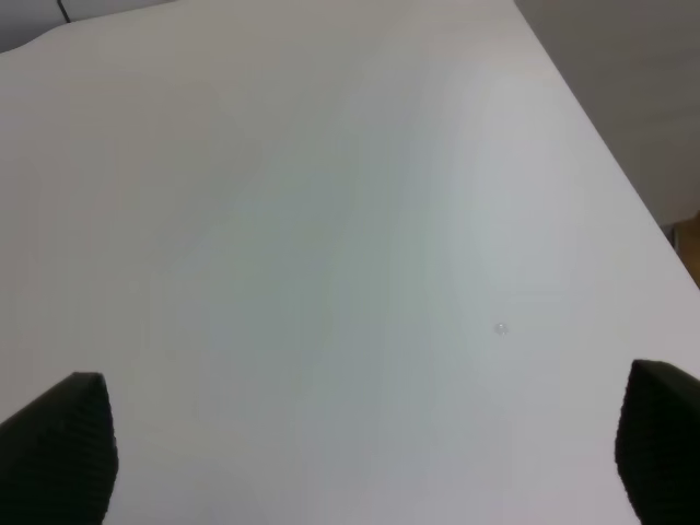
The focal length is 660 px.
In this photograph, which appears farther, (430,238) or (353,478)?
(430,238)

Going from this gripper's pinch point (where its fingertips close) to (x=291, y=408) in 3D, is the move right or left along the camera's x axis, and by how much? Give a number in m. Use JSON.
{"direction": "left", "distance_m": 0.037}

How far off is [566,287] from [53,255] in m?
0.344

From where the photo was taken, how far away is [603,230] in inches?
17.52

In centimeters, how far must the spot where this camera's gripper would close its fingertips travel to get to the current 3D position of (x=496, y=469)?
25.3

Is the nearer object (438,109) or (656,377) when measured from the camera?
(656,377)

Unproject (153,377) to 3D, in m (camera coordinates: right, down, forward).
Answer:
(-0.116, 0.066, 0.396)

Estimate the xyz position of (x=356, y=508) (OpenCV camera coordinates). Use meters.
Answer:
(0.004, 0.124, 0.342)

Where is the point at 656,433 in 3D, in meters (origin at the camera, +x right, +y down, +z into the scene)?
(0.051, 0.027, 0.109)

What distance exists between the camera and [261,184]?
491 millimetres

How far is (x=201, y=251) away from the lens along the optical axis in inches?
17.87

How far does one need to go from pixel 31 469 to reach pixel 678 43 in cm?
88.3

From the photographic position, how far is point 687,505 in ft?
0.334

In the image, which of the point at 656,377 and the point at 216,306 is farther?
the point at 216,306

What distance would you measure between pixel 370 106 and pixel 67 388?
1.513 feet

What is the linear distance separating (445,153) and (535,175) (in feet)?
0.222

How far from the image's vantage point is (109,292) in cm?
43.7

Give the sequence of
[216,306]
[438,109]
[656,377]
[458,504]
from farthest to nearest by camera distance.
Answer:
1. [438,109]
2. [216,306]
3. [458,504]
4. [656,377]

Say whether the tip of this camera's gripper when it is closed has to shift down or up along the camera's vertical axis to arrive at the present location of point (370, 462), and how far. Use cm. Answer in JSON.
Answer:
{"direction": "down", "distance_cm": 7.4}

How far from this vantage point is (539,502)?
1.110ft

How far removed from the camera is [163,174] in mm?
503

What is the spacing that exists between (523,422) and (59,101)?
0.455 m

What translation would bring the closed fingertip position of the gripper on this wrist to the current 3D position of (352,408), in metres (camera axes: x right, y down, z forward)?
(-0.002, 0.050, 0.256)

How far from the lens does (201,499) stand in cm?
34.9

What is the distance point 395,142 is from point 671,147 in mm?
618

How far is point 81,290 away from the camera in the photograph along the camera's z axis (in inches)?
17.30

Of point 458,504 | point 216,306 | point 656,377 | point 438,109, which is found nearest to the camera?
point 656,377
